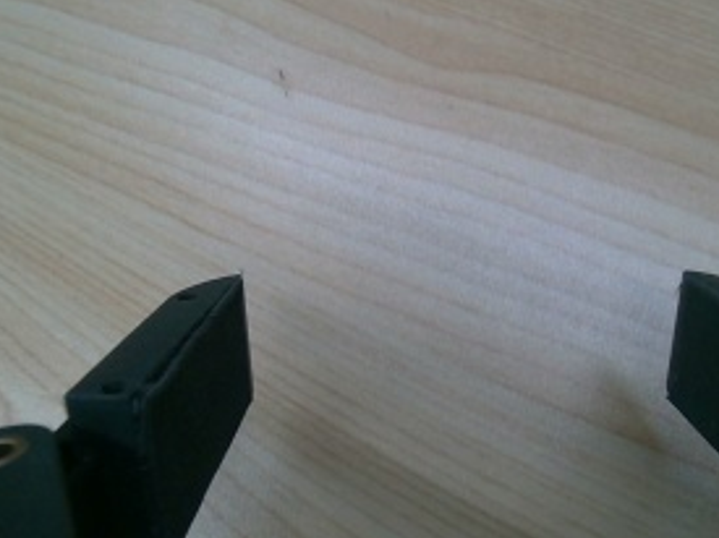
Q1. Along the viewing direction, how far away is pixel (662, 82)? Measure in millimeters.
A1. 137mm

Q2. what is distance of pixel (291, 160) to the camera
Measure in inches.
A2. 5.6in

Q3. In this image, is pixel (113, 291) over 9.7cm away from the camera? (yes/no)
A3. Yes

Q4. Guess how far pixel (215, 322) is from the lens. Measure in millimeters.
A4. 83mm

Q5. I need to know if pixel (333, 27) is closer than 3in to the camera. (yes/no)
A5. No

